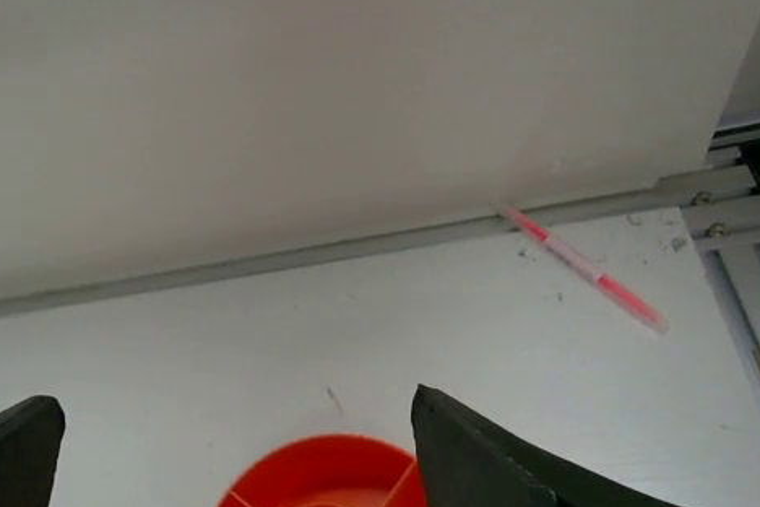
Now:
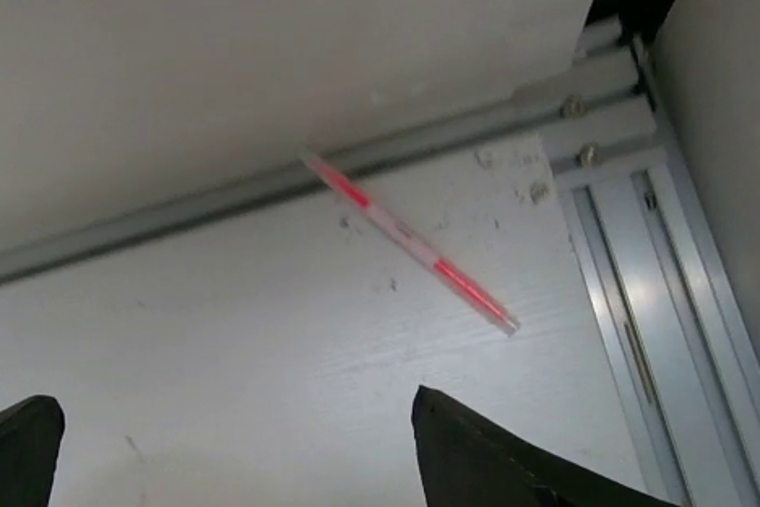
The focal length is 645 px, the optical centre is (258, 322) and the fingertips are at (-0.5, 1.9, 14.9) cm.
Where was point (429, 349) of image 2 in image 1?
[592, 339]
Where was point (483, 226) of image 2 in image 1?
[634, 263]
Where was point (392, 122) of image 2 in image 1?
[564, 191]
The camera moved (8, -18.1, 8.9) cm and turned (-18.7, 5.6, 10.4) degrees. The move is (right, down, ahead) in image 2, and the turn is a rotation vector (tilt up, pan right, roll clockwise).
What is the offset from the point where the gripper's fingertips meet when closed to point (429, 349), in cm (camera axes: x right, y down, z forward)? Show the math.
Match in image 1: (592, 339)
Lens distortion: small
Corrected for the turn = (592, 339) rotated by (18.7, -5.6, -10.4) degrees = (511, 70)
Parallax in y = 70 - 349 = -279 px
Pixels from centre = 70 - 322 = -252 px
Depth = (focal length × move down - pixels from centre × move ahead) / parallax = (645 × (-18.1) - (-252) × 8.9) / (-279) = (-11674.5 - (-2242.8)) / (-279) = -9431.7 / (-279) = 33.8 cm
Right of the camera = (x - centre x) × depth / focal length = (429 - 258) × 33.8 / 645 = 9.0 cm
Down from the camera = (y - centre y) × depth / focal length = (349 - 322) × 33.8 / 645 = 1.4 cm
From the fingertips = (right, down, depth) - fingertips = (9.0, 1.4, 33.8) - (-0.5, 1.9, 14.9) = (9.5, -0.5, 18.9) cm
Between the fingers? no
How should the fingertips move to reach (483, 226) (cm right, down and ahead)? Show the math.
Match in image 1: (634, 263)
Lens distortion: small
Corrected for the turn = (634, 263) rotated by (18.7, -5.6, -10.4) degrees = (550, -22)
Parallax in y = -22 - 226 = -248 px
Pixels from centre = -22 - 322 = -344 px
Depth = (focal length × move down - pixels from centre × move ahead) / parallax = (645 × (-18.1) - (-344) × 8.9) / (-248) = (-11674.5 - (-3061.6)) / (-248) = -8612.9 / (-248) = 34.7 cm
Right of the camera = (x - centre x) × depth / focal length = (483 - 258) × 34.7 / 645 = 12.1 cm
Down from the camera = (y - centre y) × depth / focal length = (226 - 322) × 34.7 / 645 = -5.2 cm
From the fingertips = (right, down, depth) - fingertips = (12.1, -5.2, 34.7) - (-0.5, 1.9, 14.9) = (12.6, -7.1, 19.8) cm
Between the fingers? no
